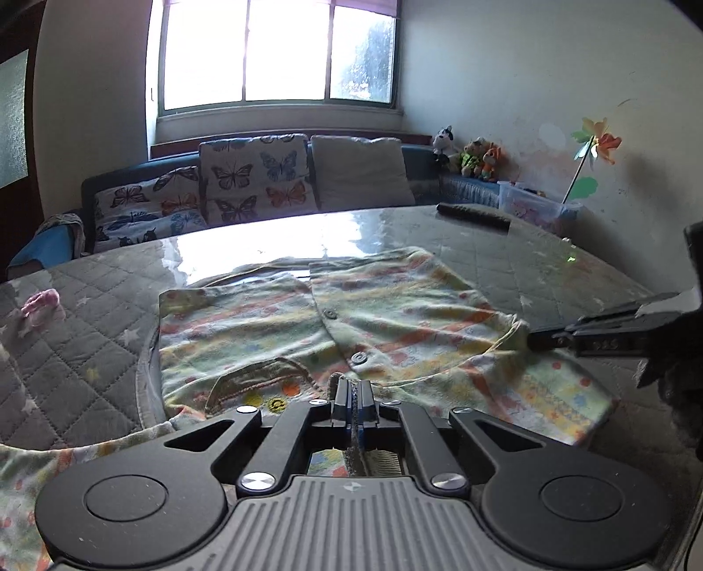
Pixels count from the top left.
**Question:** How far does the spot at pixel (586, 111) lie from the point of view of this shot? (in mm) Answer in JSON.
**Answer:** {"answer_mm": 1158}

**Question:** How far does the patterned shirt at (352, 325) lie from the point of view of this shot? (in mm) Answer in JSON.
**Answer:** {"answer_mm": 304}

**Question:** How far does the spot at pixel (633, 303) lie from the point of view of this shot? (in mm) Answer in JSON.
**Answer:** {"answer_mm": 215}

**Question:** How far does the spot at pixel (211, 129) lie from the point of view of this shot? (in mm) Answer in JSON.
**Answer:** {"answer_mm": 2006}

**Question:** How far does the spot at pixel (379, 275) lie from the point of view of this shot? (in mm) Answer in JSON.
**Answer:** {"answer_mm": 390}

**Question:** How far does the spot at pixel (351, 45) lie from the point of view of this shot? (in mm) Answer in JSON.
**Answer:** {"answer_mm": 2194}

